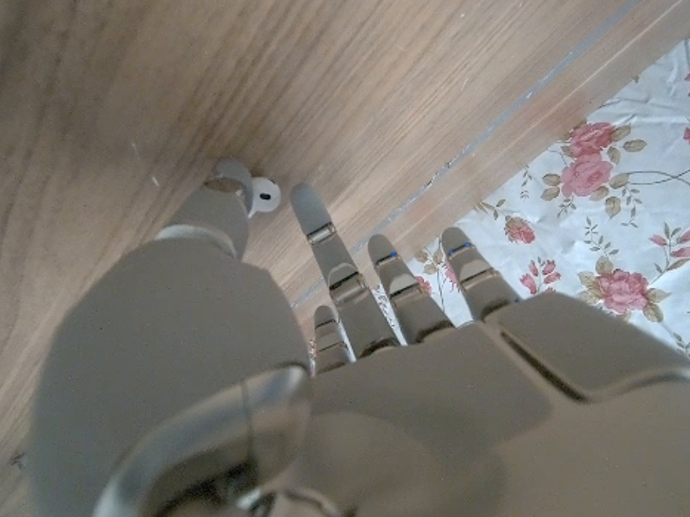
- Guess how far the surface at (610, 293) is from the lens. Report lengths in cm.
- 47.2 centimetres
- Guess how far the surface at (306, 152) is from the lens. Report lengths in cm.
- 17.0 centimetres
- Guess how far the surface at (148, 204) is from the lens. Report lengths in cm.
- 13.7 centimetres
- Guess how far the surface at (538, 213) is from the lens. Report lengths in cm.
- 50.9 centimetres
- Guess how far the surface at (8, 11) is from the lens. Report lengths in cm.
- 7.1 centimetres
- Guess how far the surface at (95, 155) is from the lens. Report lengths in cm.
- 10.7 centimetres
